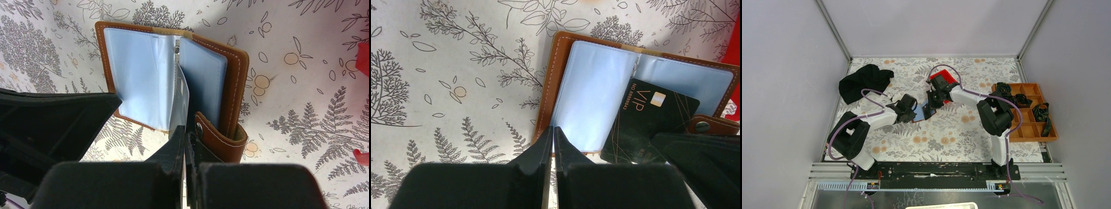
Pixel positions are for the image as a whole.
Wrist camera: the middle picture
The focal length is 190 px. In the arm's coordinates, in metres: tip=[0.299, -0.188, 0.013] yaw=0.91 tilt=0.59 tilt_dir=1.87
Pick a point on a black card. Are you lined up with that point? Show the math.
Black card: at (649, 122)
Going straight down, the gripper lands at: (550, 125)
Gap right in the image ~ 0.081 m
Gap up in the image ~ 0.001 m
Image right, in the arm's axes = (cos(yaw), sin(yaw)) = (cos(0.91), sin(0.91)) = (0.614, 0.790)
Image up, in the arm's axes = (-sin(yaw), cos(yaw)) = (-0.790, 0.614)
Move = gap right * image right + gap up * image up = 0.081 * (0.614, 0.790) + 0.001 * (-0.790, 0.614) = (0.049, 0.065) m
New position = tip + move = (0.299, -0.188) + (0.049, 0.065) = (0.348, -0.123) m
Distance to move = sqrt(0.049**2 + 0.065**2) = 0.081 m
Lined up (within 0.02 m)? 0.081 >= 0.02, so no
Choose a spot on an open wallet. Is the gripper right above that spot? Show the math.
Open wallet: at (588, 91)
Going straight down, the gripper lands at: (550, 125)
Gap right in the image ~ 0.029 m
Gap up in the image ~ 0.029 m
Image right, in the arm's axes = (cos(yaw), sin(yaw)) = (cos(0.91), sin(0.91)) = (0.614, 0.790)
Image up, in the arm's axes = (-sin(yaw), cos(yaw)) = (-0.790, 0.614)
Move = gap right * image right + gap up * image up = 0.029 * (0.614, 0.790) + 0.029 * (-0.790, 0.614) = (-0.005, 0.041) m
New position = tip + move = (0.299, -0.188) + (-0.005, 0.041) = (0.294, -0.147) m
Distance to move = sqrt((-0.005)**2 + 0.041**2) = 0.041 m
Lined up (within 0.02 m)? 0.041 >= 0.02, so no
